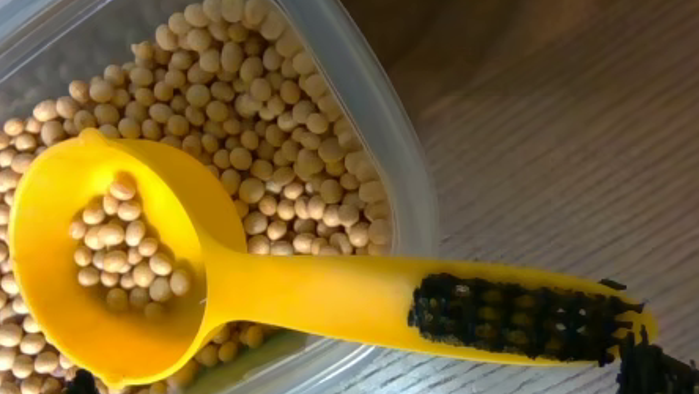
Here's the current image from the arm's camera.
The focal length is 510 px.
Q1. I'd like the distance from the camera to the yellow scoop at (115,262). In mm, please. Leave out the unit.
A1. 155

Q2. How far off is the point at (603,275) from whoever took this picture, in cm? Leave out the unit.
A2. 17.9

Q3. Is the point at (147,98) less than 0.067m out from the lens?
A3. no

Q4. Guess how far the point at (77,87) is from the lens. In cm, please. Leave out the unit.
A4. 14.7

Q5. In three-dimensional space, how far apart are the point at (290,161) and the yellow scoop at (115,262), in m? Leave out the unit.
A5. 0.064

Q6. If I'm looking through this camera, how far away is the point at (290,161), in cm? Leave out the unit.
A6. 14.5

